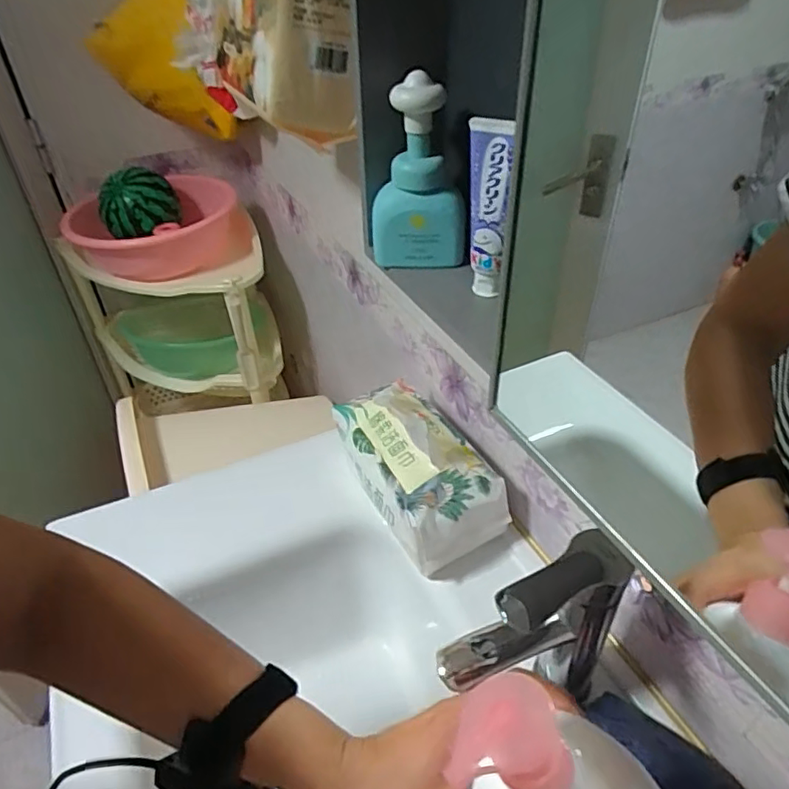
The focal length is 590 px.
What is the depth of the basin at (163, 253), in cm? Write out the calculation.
Endpoints: (80, 255), (242, 206)
Physical size ≈ 33.4 cm
Size in the image = √((242 − 80)² + (255 − 206)²) = 169 px
Distance = focal length × physical size / size in the image = 590 × 33.4 / 169 = 116.6 cm
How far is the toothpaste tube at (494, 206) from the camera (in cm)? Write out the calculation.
Endpoints: (491, 117), (491, 298)
Physical size ≈ 13.9 cm
Size in the image = 298 − 117 = 181 px
Distance = focal length × physical size / size in the image = 590 × 13.9 / 181 = 45.3 cm
